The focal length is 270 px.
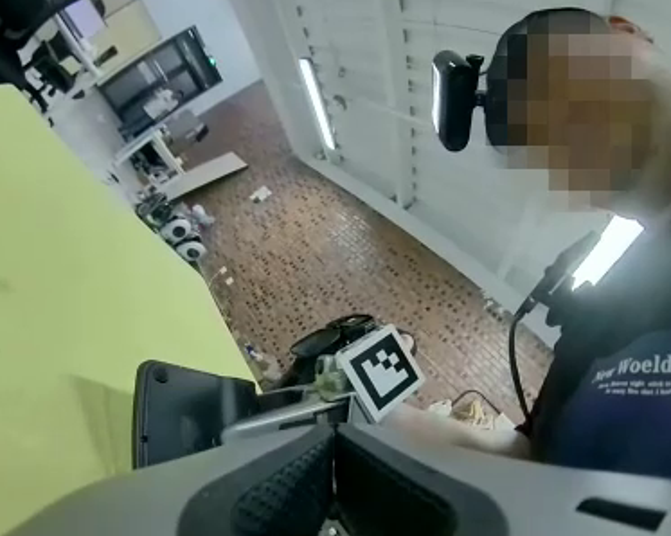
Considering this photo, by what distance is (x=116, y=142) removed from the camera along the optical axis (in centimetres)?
413.3

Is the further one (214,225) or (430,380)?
(214,225)

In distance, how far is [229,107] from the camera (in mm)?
7254

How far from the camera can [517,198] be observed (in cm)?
216.9

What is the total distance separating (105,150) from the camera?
3.192 meters

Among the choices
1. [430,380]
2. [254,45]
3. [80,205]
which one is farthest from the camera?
[254,45]

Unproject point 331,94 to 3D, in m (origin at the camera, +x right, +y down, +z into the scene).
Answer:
(-0.037, -2.362, 3.381)

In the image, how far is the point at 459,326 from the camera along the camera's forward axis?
2.530 m

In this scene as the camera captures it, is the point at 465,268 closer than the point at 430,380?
No

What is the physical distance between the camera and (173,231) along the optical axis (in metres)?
3.423

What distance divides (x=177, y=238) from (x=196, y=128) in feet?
14.668

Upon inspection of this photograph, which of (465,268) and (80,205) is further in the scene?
(465,268)

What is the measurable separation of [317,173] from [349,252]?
1.785 metres

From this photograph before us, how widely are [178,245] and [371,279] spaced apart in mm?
2729

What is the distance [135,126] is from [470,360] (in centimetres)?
823.5

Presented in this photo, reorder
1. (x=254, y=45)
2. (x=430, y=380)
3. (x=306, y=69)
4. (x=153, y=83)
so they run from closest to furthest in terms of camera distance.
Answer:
(x=430, y=380)
(x=306, y=69)
(x=254, y=45)
(x=153, y=83)

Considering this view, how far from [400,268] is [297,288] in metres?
1.213

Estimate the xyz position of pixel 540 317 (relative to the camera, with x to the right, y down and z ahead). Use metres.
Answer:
(2.079, 0.470, 2.361)

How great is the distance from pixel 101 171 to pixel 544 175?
14.492ft

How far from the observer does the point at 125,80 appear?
17.490 ft

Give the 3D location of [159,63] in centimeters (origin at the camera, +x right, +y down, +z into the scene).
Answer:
(-476.4, -573.7, 575.7)

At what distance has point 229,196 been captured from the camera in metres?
4.541

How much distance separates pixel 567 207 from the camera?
5.837 feet
